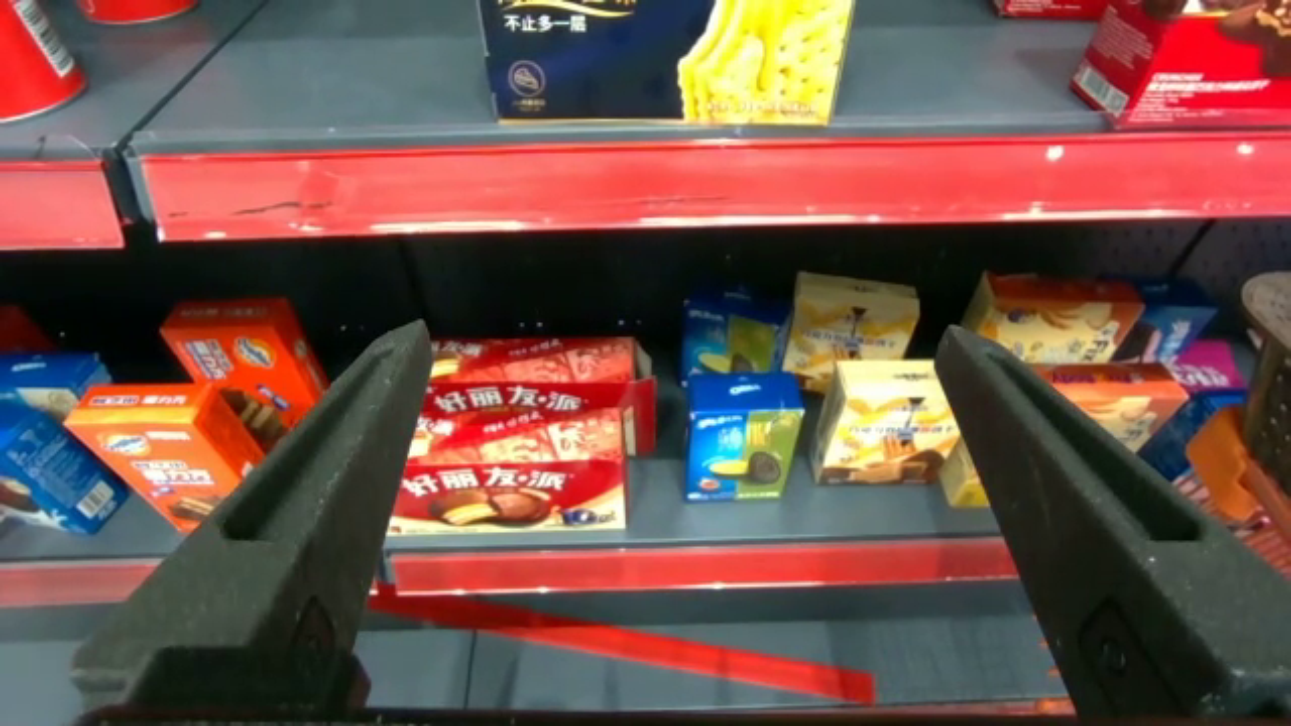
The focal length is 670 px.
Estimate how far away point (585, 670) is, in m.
0.904
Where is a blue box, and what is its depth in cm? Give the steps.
Location: (747, 404)
Edges: (690, 437), (797, 437)
Size in pixels = 797 - 690 = 107 px
Physical size: about 9.7 cm
Distance from the camera = focal length * physical size / size in pixels = 670 * 9.7 / 107 = 60.7 cm
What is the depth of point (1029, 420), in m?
0.098
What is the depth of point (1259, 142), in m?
0.323
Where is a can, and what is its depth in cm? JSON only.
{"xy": [43, 79], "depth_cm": 33.1}
